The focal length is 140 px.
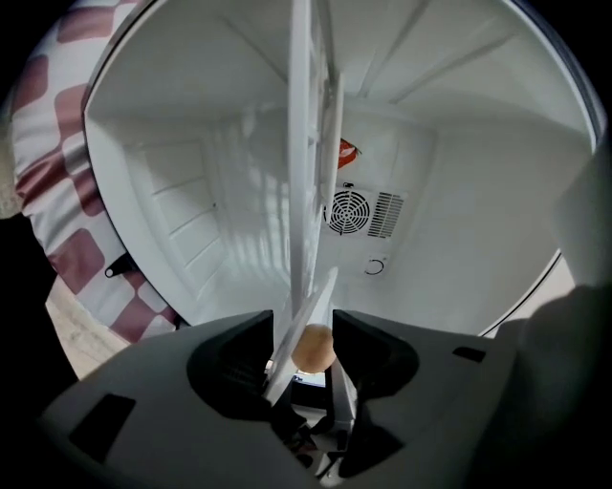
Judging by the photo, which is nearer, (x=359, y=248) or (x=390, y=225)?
(x=390, y=225)

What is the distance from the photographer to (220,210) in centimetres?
26.9

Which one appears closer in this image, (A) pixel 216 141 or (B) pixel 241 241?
(A) pixel 216 141

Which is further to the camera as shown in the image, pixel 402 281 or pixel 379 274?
pixel 379 274

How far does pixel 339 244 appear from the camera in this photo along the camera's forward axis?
289mm

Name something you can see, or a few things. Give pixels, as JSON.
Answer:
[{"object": "plate", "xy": [311, 310]}, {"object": "egg", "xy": [313, 349]}, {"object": "white shelf", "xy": [307, 143]}]

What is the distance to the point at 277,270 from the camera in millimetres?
357

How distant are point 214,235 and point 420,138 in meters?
0.401

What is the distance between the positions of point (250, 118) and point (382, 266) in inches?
15.17

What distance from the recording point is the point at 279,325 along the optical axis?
250 mm

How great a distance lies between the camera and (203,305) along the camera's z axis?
24.2 centimetres

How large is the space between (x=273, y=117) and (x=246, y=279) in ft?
1.101

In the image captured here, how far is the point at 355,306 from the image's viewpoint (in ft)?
0.924

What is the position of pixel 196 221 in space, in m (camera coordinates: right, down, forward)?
(-0.188, -0.038, 0.213)

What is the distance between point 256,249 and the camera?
1.112 ft

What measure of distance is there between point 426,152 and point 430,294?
217 mm

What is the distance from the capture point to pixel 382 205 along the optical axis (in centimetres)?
22.7

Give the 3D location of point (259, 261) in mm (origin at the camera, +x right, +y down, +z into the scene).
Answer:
(-118, 48, 359)
